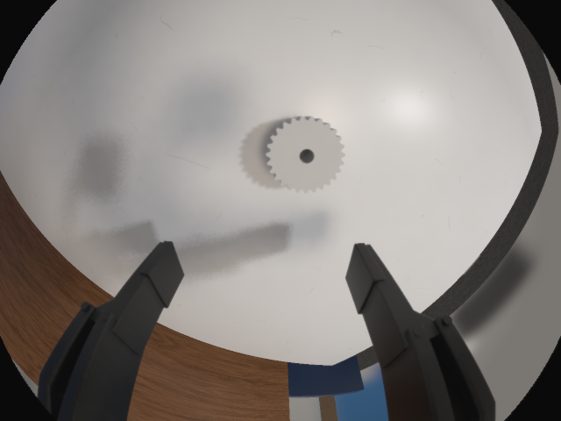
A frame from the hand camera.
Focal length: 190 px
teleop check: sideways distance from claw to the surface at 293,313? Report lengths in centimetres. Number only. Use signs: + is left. -2.5
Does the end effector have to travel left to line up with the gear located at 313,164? No.
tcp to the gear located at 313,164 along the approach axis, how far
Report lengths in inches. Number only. 0.9
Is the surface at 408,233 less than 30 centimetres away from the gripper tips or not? Yes.
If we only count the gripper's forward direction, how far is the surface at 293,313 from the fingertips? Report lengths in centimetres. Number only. 4.9
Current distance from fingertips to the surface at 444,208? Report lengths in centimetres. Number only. 17.4
